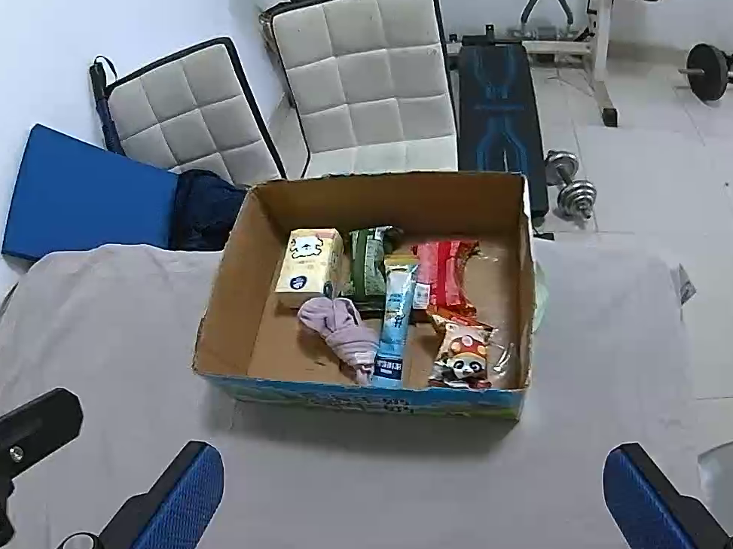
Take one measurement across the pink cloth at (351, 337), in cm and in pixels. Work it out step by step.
Actual size ~ 9.5 cm
Edges: (313, 298), (374, 362)
Size in the image = sqrt((374 - 313)**2 + (362 - 298)**2) = 88 px
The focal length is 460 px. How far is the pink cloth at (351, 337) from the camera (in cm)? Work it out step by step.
Depth = focal length * actual size / size in the image = 460 * 9.5 / 88 = 49.7 cm
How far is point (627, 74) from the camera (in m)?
1.790
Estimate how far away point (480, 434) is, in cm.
45.2
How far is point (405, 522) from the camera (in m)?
0.419
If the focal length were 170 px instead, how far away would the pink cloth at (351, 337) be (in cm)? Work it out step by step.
Depth = focal length * actual size / size in the image = 170 * 9.5 / 88 = 18.4 cm
